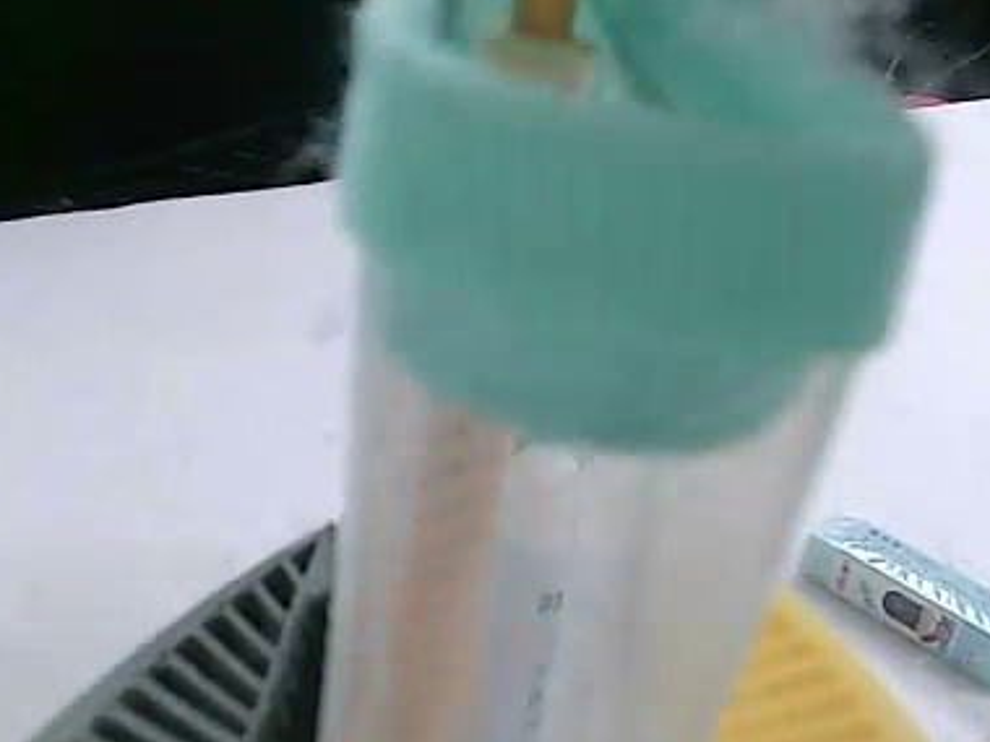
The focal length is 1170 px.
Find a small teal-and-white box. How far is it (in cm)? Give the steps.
Position in the image: (928, 602)
Endpoints: (899, 632), (940, 562)
Span in pixels = sqrt((940 - 899)**2 + (632 - 562)**2) = 81 px
Physical span ~ 2.1 cm
Depth = focal length * physical span / span in pixels = 1170 * 2.1 / 81 = 30.3 cm
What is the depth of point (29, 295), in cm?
41.3
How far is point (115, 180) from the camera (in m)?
0.73
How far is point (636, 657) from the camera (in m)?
0.10
